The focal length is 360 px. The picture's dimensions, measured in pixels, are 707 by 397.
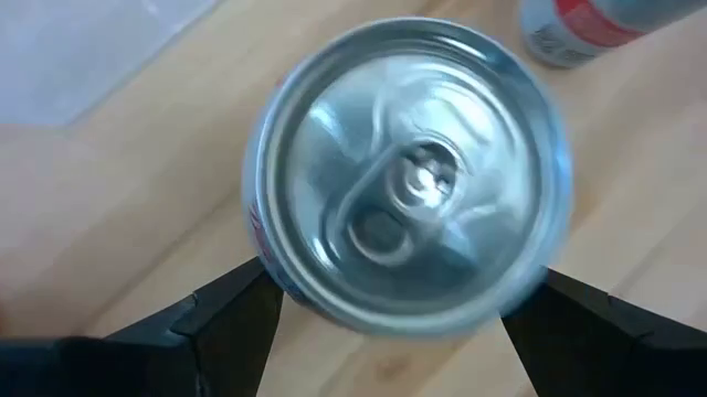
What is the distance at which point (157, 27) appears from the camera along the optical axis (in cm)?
16.7

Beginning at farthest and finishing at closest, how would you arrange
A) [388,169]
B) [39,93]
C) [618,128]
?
[618,128], [39,93], [388,169]

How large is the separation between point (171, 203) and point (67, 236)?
48 millimetres

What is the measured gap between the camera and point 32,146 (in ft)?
0.527

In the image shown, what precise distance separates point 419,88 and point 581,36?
0.440 feet

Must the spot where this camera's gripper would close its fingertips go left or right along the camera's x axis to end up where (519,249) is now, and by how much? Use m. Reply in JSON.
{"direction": "right", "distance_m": 0.027}

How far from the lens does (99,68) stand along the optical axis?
164 mm

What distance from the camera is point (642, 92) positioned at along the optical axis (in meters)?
0.205

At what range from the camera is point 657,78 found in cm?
20.6

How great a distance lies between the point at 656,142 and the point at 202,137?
0.828 feet

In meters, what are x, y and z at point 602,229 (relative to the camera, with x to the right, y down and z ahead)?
(0.141, 0.016, 0.204)

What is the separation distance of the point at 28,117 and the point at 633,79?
0.313 metres

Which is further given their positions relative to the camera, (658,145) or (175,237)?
(658,145)

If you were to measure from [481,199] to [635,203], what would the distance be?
0.183 meters

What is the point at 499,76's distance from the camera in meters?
0.083

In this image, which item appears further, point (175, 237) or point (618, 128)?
point (618, 128)

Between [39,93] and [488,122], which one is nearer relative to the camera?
[488,122]

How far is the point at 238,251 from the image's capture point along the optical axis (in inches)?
6.90

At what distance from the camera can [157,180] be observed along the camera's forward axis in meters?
0.169

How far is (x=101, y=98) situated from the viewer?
164mm

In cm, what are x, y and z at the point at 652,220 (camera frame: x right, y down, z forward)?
(17.4, 1.1, 20.8)

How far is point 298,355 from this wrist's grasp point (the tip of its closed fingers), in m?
0.101

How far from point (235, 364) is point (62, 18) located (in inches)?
7.18

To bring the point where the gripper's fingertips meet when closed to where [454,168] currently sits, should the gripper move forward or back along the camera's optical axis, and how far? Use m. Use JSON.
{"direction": "back", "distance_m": 0.028}

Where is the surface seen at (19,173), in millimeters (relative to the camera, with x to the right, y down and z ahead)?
(-153, -13, 160)

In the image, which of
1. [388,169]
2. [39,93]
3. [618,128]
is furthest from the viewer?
[618,128]

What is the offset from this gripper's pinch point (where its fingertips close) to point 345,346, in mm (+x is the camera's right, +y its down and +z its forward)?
(-16, 56, 75)
